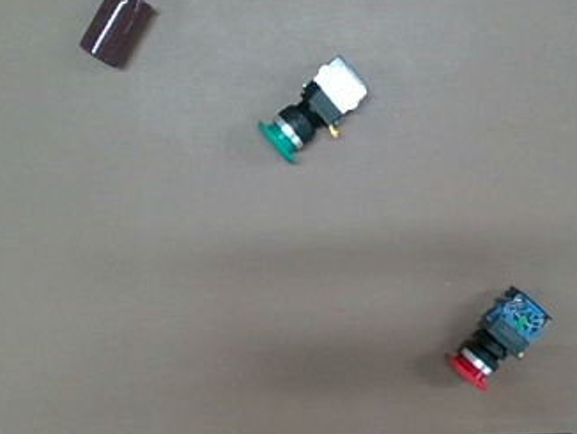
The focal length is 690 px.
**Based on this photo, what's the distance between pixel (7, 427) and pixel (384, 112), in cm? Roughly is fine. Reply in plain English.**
Pixel (7, 427) and pixel (384, 112) sit about 39 centimeters from each other.

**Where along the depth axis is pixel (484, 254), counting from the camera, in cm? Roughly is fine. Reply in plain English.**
Pixel (484, 254) has a depth from the camera of 52 centimeters.

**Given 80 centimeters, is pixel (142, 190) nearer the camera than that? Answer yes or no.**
Yes.

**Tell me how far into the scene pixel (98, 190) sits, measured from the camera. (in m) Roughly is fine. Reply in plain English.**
The range from the camera to pixel (98, 190) is 0.53 meters.

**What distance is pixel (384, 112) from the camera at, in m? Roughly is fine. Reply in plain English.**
Pixel (384, 112) appears at a camera distance of 0.51 meters.

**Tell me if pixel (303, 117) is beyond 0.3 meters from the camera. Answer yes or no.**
Yes.

